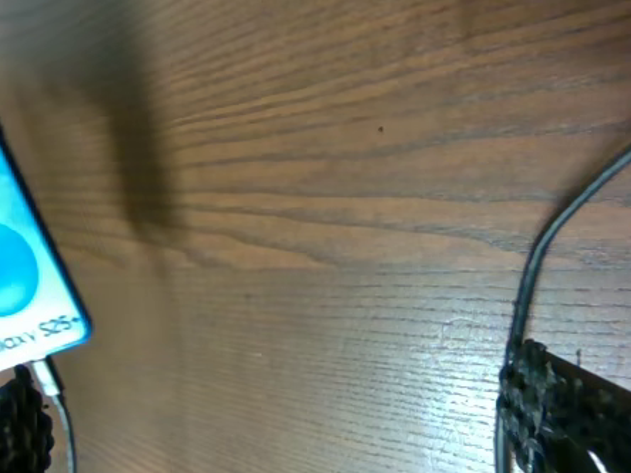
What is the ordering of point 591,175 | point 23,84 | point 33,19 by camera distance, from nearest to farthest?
point 591,175, point 33,19, point 23,84

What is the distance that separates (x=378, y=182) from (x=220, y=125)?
0.100 metres

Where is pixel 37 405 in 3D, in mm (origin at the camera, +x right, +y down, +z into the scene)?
(-56, 34, 86)

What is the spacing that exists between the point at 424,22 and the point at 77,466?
18.57 inches

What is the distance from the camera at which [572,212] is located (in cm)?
17.9

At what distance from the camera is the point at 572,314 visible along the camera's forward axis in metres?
0.185

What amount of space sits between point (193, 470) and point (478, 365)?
22.5 cm

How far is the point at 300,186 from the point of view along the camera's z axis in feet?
0.777

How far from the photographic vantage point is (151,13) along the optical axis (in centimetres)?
27.2

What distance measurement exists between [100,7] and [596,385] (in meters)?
0.340

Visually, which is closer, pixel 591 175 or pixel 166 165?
pixel 591 175

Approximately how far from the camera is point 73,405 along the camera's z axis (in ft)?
1.326

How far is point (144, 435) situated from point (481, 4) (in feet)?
1.167

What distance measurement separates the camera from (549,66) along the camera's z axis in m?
0.175

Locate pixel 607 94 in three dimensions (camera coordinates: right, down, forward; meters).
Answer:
(0.098, -0.048, 0.168)

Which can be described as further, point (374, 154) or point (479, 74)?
point (374, 154)

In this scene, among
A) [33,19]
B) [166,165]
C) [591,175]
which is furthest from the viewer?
[33,19]

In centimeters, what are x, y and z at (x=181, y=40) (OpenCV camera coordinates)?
(-7.9, -11.6, 26.3)

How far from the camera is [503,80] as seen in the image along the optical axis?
0.183m

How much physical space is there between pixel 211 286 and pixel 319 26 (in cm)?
16.0

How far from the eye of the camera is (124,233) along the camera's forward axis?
321 mm

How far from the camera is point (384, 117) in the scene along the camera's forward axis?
209mm

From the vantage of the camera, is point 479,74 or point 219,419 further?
point 219,419
